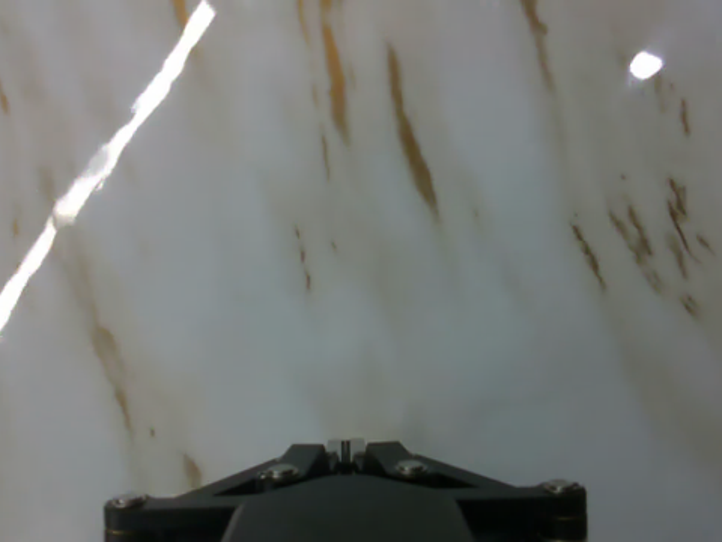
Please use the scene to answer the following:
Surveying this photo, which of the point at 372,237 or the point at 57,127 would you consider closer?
the point at 372,237

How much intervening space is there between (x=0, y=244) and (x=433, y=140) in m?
0.198

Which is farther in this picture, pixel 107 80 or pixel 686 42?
pixel 107 80

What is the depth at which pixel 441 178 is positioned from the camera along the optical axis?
277 millimetres

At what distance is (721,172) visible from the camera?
0.261 m

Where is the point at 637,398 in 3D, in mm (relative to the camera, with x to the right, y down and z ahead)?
(107, 49, 266)

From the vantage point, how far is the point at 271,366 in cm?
28.7

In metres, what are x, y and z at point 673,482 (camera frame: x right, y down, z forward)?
(0.120, 0.081, 0.264)

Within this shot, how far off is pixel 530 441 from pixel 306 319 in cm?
10.3

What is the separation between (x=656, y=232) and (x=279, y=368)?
0.528 feet

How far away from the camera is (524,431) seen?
27.2cm

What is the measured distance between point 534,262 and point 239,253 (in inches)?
4.82

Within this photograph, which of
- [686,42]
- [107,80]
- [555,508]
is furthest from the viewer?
[107,80]

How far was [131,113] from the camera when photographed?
29.7 cm

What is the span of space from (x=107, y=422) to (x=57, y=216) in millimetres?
94

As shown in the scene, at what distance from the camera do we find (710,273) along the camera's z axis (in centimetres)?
26.2

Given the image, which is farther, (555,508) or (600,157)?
(600,157)

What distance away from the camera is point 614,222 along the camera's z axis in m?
0.267

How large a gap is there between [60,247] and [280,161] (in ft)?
0.349

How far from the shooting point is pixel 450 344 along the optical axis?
10.88 inches

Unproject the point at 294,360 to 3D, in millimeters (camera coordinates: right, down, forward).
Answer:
(-28, 38, 286)

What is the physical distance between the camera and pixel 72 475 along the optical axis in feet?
0.983

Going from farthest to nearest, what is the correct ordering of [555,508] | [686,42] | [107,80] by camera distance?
[107,80] → [686,42] → [555,508]
